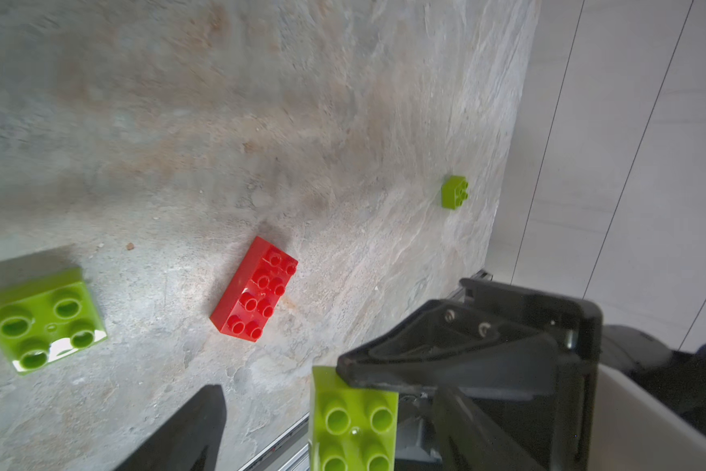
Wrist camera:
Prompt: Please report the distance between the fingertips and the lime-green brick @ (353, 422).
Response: 0.017 metres

